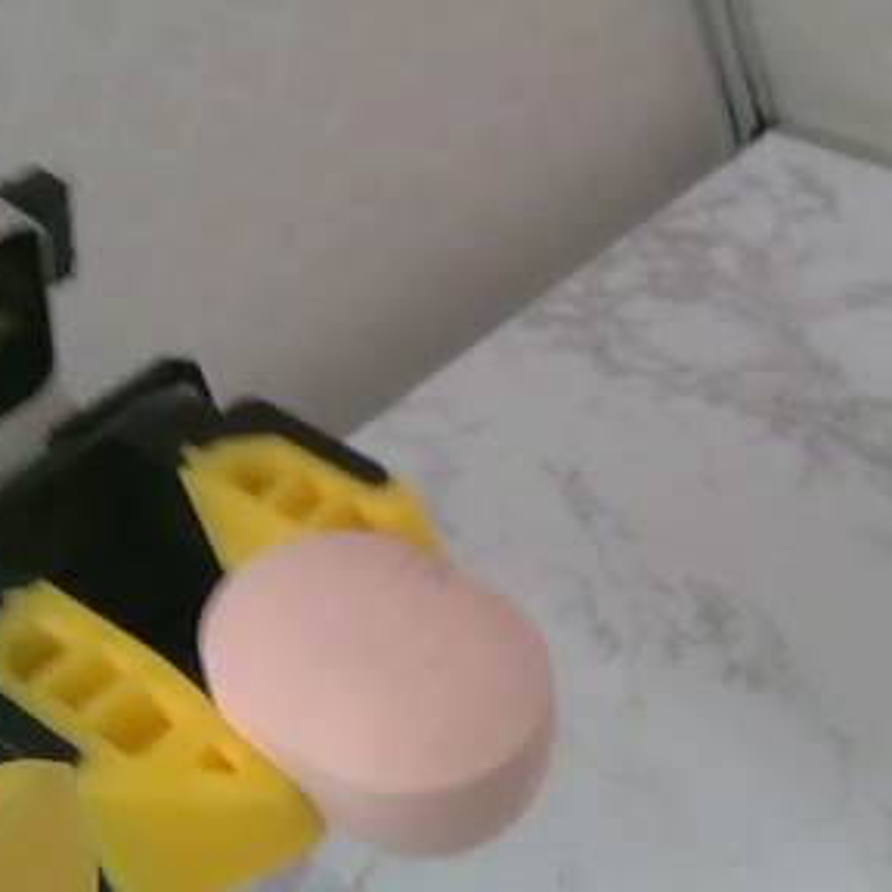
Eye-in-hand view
> Tell me how far into the scene the case sits, measured from the camera. Report lengths in cm. A rough figure will do. Just the number.
18
> Not the length, the width: how wide is the case (cm)? A rough figure will do. Just the number.
4
> What size is the case along its longest edge (cm)? A rough figure will do. Just the number.
6
